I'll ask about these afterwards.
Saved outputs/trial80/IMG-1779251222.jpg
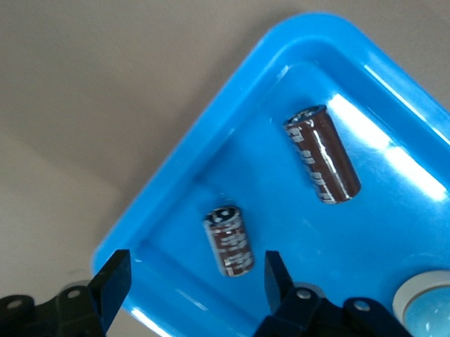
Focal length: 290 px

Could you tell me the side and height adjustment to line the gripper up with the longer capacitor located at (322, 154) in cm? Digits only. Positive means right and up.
7.6, 6.6
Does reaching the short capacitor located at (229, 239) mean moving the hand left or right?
right
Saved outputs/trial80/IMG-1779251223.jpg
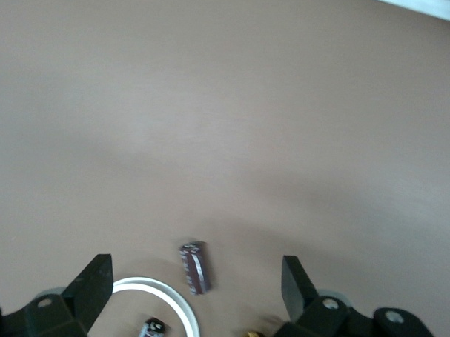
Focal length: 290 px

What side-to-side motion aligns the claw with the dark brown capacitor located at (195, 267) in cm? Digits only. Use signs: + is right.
-1.5
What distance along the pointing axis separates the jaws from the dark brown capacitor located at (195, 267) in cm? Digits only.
19.5
